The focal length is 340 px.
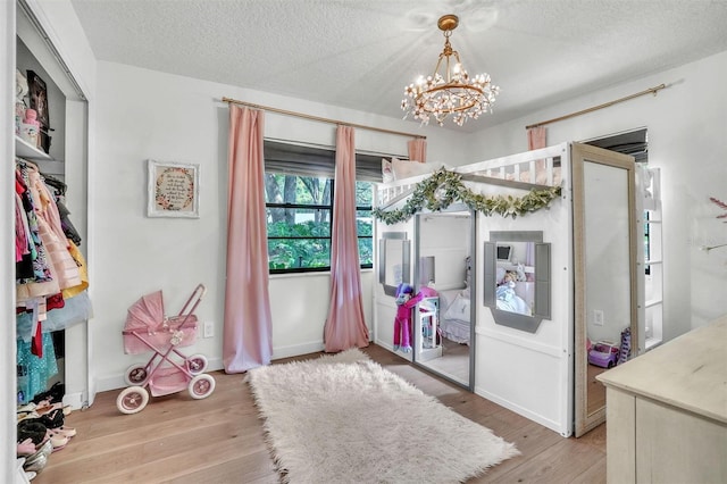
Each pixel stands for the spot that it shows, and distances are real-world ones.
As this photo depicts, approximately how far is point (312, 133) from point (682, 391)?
3390mm

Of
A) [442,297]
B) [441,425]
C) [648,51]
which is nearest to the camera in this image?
[441,425]

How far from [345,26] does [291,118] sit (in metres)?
1.33

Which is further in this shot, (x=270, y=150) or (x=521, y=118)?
(x=521, y=118)

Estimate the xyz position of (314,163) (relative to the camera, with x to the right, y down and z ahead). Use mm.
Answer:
(-521, -832, 3578)

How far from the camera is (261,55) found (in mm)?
2691

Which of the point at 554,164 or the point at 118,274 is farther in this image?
the point at 118,274

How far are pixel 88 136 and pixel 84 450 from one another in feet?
6.86

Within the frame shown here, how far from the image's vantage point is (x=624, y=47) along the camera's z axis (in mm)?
2549

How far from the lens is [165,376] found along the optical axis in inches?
104

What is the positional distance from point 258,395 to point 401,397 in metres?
1.09

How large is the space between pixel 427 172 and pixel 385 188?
490mm

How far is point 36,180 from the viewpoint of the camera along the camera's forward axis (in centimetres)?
178

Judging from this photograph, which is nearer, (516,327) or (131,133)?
(516,327)

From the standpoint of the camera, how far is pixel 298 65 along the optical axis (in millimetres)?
2857

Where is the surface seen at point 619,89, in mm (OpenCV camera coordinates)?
(2397, -1430, 3178)

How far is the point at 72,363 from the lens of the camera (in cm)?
244

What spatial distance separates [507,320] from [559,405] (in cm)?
59

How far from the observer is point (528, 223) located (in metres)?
2.34

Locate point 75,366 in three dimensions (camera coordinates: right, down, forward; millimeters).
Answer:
(-2078, 898, 2451)

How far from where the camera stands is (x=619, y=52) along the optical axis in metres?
2.63

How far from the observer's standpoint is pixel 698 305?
272cm

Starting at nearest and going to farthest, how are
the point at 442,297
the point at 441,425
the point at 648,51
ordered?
the point at 441,425 → the point at 648,51 → the point at 442,297
